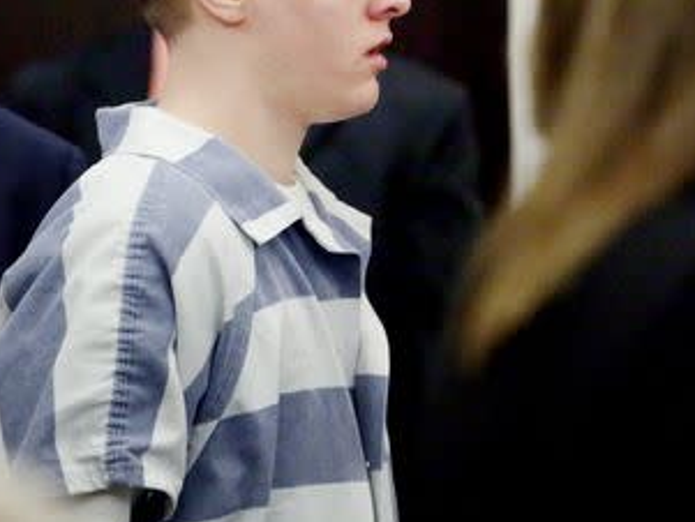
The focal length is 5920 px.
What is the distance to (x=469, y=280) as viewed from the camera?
3.55 metres

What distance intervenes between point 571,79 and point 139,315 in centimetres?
173

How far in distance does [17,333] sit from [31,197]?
4.53 ft

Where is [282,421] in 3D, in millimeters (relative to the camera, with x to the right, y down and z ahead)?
(-58, 143, 5289)

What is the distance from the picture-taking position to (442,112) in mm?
8685

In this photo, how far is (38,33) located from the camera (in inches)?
395

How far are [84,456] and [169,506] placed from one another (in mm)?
137

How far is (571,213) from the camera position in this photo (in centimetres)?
336

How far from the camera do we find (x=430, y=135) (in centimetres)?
866

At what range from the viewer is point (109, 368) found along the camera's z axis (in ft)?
16.8

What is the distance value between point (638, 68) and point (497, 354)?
18 centimetres

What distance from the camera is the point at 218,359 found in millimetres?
5225

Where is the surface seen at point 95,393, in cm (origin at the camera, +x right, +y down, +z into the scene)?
(-22, 11, 512)

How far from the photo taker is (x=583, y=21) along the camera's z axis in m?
3.45

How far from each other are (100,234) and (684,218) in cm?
198

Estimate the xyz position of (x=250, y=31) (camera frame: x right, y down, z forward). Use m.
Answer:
(-0.09, -0.21, 5.53)

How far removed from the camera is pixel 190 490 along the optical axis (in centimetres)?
524

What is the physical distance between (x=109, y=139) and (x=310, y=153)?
9.66 feet
